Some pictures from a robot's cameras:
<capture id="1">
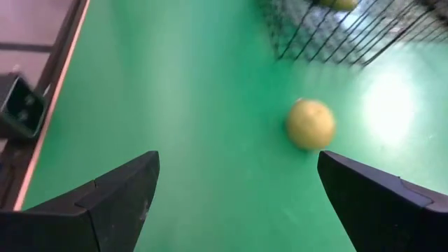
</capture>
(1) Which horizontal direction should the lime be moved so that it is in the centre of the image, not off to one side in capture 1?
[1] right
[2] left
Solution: 2
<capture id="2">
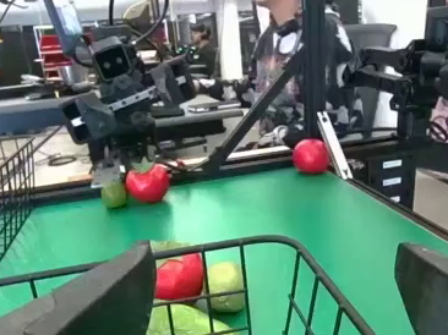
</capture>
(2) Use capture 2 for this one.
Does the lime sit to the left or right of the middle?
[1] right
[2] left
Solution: 2
